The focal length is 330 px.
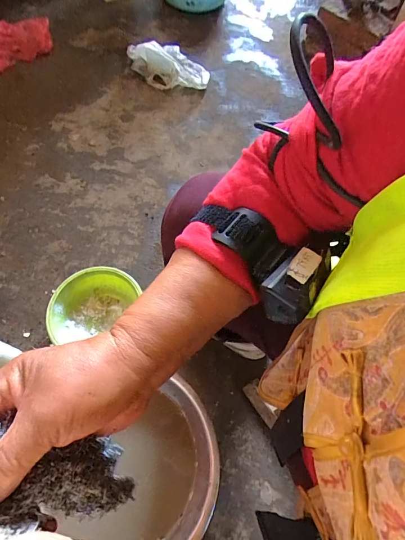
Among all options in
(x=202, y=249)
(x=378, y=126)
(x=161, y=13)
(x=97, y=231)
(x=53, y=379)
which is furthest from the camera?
(x=161, y=13)

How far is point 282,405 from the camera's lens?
0.975 feet

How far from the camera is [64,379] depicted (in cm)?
19.3

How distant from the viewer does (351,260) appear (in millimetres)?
202

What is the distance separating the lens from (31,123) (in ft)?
3.203

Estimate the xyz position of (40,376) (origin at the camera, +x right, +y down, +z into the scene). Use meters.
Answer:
(-0.096, 0.063, 0.197)

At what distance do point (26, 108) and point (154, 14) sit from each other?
0.621 meters

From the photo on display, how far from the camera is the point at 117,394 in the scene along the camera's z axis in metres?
0.201

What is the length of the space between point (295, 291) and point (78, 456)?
0.175 m

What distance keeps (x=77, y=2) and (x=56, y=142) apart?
0.713 metres

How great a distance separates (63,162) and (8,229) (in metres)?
0.244

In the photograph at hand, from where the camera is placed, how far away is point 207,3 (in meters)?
1.147

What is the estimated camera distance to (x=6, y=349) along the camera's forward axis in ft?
1.972

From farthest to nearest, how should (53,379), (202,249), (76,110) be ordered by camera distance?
(76,110)
(202,249)
(53,379)

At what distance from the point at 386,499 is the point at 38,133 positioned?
1.111 metres

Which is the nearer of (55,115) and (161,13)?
(55,115)

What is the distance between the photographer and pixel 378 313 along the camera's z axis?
16.8 cm

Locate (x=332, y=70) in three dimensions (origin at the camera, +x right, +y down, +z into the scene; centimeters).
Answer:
(8.2, -12.6, 20.9)

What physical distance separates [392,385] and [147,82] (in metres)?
1.185

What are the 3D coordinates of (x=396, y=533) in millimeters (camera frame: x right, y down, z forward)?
(75, 101, 128)

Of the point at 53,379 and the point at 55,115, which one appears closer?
the point at 53,379

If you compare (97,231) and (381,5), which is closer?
(97,231)

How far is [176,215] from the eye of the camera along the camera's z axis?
35.2cm
